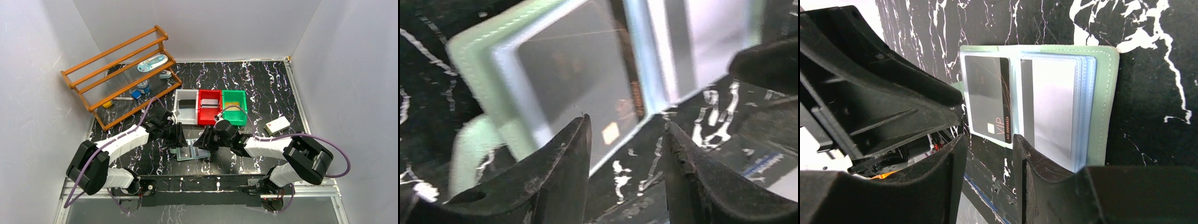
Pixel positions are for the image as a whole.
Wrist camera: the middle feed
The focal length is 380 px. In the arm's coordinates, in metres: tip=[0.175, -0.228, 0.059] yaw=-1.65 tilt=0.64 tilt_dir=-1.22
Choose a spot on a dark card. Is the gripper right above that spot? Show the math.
Dark card: pixel (571, 63)
Spot straight below the gripper: (590, 90)
Error right in the picture: about -0.007 m
Error up in the picture: about 0.017 m
Picture right, in the arm's axes = (cos(yaw), sin(yaw)) = (cos(-1.65), sin(-1.65)) = (-0.079, -0.997)
Picture up, in the arm's axes = (-sin(yaw), cos(yaw)) = (0.997, -0.079)
Move = error right * picture right + error up * picture up = -0.007 * (-0.079, -0.997) + 0.017 * (0.997, -0.079) = (0.018, 0.006) m
New position = tip + move = (0.175, -0.228) + (0.018, 0.006) = (0.193, -0.222) m
Distance to move = sqrt(0.018^2 + 0.006^2) = 0.019 m
Lined up (within 0.02 m)? 0.019 < 0.02, so yes
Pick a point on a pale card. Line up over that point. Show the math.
Pale card: pixel (699, 10)
Spot straight below the gripper: (590, 90)
Error right in the picture: about 0.063 m
Error up in the picture: about 0.021 m
Picture right, in the arm's axes = (cos(yaw), sin(yaw)) = (cos(-1.65), sin(-1.65)) = (-0.079, -0.997)
Picture up, in the arm's axes = (-sin(yaw), cos(yaw)) = (0.997, -0.079)
Move = error right * picture right + error up * picture up = 0.063 * (-0.079, -0.997) + 0.021 * (0.997, -0.079) = (0.016, -0.064) m
New position = tip + move = (0.175, -0.228) + (0.016, -0.064) = (0.191, -0.292) m
Distance to move = sqrt(0.016^2 + (-0.064)^2) = 0.066 m
Lined up already (within 0.02 m)? 0.066 >= 0.02, so no
